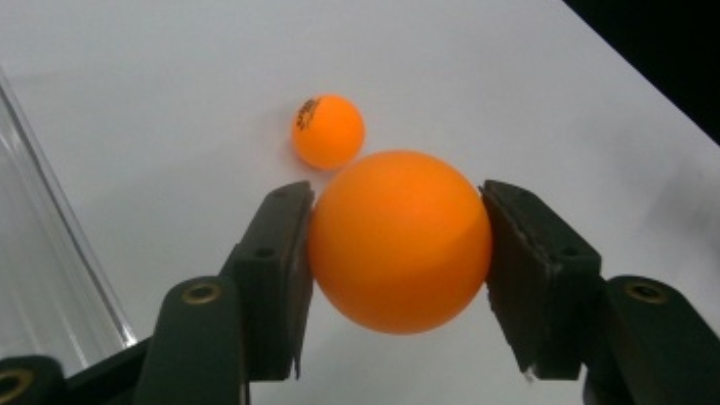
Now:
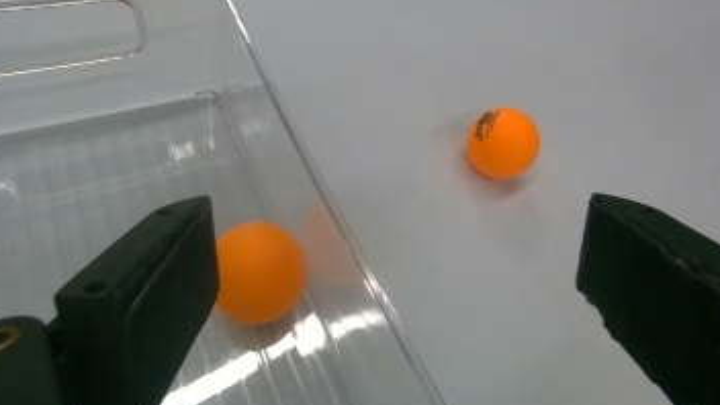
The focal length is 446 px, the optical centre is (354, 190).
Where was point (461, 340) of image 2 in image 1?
hidden
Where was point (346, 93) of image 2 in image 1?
[157, 78]
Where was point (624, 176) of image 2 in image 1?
[452, 162]
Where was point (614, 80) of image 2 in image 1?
[445, 68]
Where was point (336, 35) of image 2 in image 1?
[147, 12]
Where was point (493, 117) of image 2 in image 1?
[315, 105]
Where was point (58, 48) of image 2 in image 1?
out of view
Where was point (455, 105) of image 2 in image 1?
[284, 92]
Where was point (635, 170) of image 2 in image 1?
[461, 155]
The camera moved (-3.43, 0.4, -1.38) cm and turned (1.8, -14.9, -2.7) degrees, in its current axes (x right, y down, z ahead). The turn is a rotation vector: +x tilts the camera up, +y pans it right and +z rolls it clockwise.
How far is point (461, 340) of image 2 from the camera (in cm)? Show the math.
Same point in image 1: hidden, so can't triangulate
Depth by eye ≈ 20.7 cm
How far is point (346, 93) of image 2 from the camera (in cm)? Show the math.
Same point in image 1: (157, 78)
Lens distortion: small
Corrected for the turn = (157, 78) rotated by (-1.8, 14.9, 2.7) degrees = (289, 95)
Disparity in x = 289 - 346 = -57 px
Pixels from centre = 289 - 354 = -65 px
Depth = (focal length · move right - pixels from centre · move ahead) / disparity = (446 · (-3.43) - (-65) · (-1.38)) / (-57) = (-1529.78 - 89.7) / (-57) = -1619.48 / (-57) = 28.4 cm
